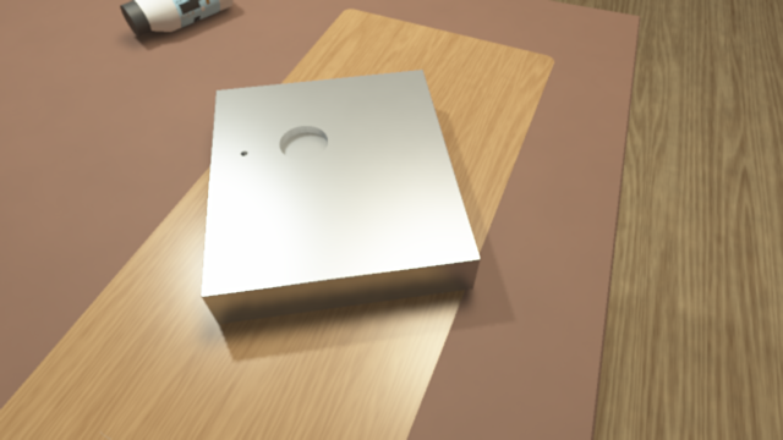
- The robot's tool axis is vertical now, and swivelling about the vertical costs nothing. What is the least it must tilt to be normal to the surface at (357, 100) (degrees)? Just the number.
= 0
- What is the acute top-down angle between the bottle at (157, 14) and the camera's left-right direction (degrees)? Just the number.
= 42
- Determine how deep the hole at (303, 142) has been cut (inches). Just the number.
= 0.3
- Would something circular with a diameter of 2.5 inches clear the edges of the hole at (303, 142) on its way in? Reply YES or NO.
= NO
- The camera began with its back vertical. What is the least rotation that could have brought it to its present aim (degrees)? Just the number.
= 53
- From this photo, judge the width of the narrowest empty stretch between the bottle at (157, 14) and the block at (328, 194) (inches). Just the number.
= 5.6
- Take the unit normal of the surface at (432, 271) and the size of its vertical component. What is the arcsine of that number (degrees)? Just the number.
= 1
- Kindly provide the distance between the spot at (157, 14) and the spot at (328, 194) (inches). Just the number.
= 11.4
